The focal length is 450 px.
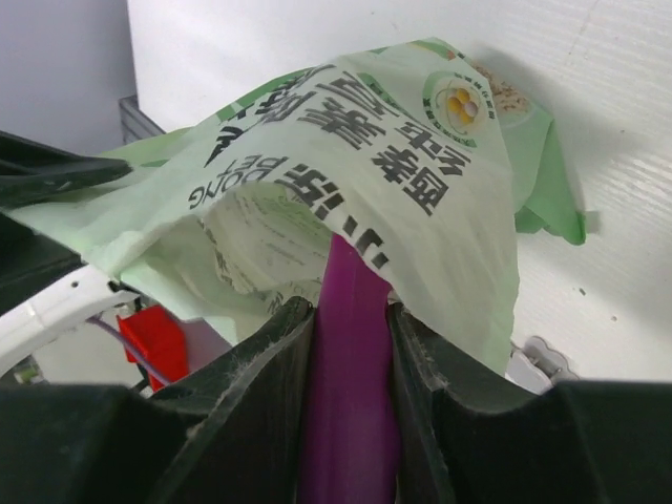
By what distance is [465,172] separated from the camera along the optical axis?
0.505ft

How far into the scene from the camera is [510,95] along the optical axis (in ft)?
0.83

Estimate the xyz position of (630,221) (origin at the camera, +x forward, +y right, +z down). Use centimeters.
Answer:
(24.2, 16.4, -1.7)

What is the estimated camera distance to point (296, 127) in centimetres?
13.6

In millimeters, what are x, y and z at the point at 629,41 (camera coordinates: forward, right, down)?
(212, 144, -103)

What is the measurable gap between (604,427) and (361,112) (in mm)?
129

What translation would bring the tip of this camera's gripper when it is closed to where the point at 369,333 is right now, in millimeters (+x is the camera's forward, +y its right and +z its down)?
(-39, 3, 2)

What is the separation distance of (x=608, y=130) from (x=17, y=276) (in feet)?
1.00

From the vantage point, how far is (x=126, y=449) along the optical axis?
0.03m

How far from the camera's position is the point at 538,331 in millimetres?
313

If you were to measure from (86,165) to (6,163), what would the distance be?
3.8 centimetres

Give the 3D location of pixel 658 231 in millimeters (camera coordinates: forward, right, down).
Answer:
(233, 174, -11)

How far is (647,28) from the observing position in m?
0.21

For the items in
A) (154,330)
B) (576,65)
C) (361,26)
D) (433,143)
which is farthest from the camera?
(154,330)

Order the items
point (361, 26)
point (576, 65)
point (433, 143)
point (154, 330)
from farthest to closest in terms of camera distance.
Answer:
point (154, 330)
point (361, 26)
point (576, 65)
point (433, 143)

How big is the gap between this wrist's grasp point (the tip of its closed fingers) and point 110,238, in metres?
0.08

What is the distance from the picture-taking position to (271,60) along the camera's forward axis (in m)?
0.41

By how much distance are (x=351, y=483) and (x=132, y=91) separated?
744 millimetres

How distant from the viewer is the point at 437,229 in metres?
0.13

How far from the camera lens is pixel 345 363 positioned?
104mm

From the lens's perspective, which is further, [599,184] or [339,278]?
[599,184]

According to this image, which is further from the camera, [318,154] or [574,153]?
[574,153]

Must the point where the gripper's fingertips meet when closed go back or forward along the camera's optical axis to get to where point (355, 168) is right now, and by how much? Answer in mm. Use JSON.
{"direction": "back", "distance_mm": 21}

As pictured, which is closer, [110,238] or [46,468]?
[46,468]

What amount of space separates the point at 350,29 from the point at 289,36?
0.240ft

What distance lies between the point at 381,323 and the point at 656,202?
0.659 ft

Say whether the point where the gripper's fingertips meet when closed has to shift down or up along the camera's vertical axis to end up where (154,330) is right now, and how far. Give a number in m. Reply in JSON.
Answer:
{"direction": "down", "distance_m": 0.136}
